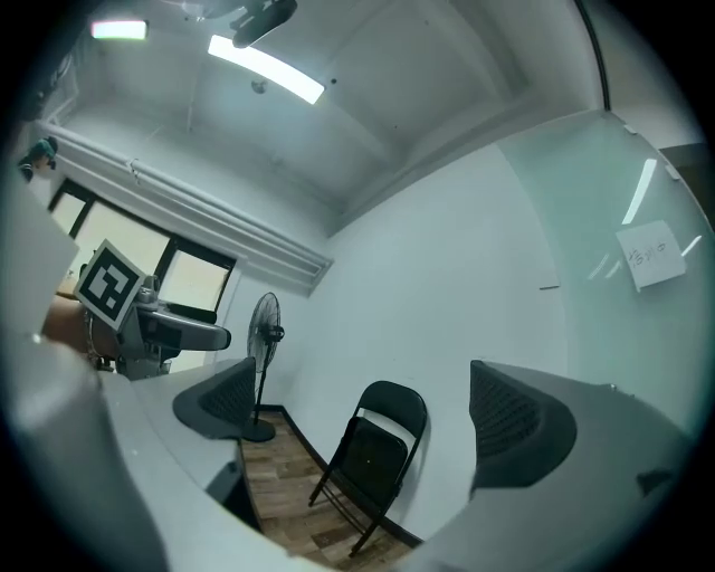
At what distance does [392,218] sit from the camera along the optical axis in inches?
57.21

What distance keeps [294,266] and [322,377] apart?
146.0 cm

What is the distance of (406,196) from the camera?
1407 mm

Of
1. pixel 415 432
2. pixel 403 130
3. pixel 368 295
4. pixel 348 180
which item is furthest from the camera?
pixel 348 180

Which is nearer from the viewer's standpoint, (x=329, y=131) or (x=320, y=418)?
(x=320, y=418)

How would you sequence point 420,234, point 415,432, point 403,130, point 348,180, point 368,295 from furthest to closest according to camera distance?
point 348,180 > point 403,130 > point 368,295 > point 420,234 > point 415,432

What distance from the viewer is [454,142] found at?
1.27 m

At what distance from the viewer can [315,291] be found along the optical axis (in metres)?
2.25

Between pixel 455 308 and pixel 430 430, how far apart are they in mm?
599

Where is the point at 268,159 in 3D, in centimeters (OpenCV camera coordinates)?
(-129.8, -184.8, 202.3)

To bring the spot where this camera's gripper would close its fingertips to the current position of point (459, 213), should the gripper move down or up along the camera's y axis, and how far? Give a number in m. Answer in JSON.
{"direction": "up", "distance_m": 0.479}

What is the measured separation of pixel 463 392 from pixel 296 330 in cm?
200.8

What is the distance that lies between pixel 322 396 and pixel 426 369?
1.03 meters

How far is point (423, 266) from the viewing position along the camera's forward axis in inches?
39.56

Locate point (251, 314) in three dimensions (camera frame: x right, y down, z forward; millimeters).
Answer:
(-1272, 388, 1865)

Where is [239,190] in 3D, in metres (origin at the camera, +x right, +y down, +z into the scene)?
(-1.513, -1.207, 1.786)

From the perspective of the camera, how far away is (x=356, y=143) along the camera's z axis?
1761mm

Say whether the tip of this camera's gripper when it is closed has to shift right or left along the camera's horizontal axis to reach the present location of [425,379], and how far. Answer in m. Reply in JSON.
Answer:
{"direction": "right", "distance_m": 0.353}

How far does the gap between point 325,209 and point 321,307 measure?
1626 millimetres

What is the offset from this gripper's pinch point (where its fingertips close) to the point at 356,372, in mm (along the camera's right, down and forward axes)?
(15, 587, 1014)

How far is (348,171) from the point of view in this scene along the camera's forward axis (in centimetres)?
216.7

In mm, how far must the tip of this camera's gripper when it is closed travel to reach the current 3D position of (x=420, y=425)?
809

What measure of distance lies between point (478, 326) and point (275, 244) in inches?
79.50

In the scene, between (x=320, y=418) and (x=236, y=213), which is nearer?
(x=320, y=418)

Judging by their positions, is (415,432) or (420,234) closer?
(415,432)

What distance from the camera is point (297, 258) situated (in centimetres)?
213.2

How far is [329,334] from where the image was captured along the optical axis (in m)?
1.59
